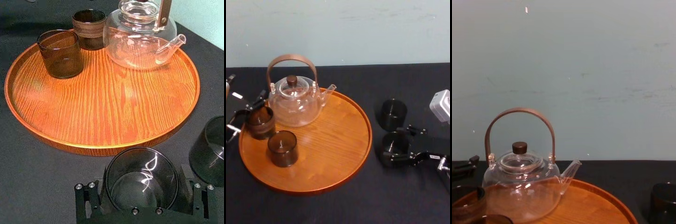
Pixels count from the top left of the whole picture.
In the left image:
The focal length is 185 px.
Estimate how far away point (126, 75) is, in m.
0.341
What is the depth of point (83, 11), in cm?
38.5
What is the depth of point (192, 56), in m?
0.407
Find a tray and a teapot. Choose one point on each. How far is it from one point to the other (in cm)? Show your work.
Tray: at (117, 103), depth ≈ 29.4 cm
Teapot: at (138, 42), depth ≈ 31.1 cm
Difference in the image plane ≈ 10.9 cm
Depth difference = 31.1 − 29.4 = 1.7 cm
Straight-line distance = √(difference in the image plane² + depth difference²) = √(10.9² + 1.7²) = 11.0 cm
